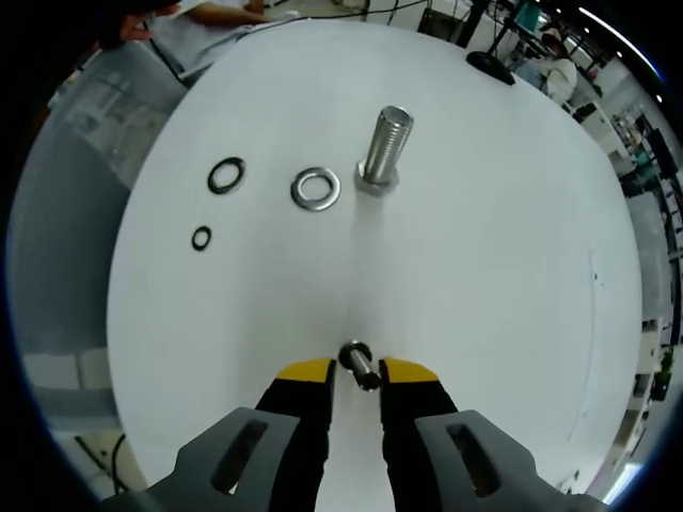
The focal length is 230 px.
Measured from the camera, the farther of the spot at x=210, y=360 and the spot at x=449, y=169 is the spot at x=449, y=169.
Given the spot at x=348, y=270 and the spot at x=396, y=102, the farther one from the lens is the spot at x=396, y=102.
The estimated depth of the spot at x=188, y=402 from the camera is 0.11 m.
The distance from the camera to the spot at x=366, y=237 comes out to 0.15 m.
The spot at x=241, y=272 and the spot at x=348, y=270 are 0.07 m apart.
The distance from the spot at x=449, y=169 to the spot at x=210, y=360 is 0.24 m.
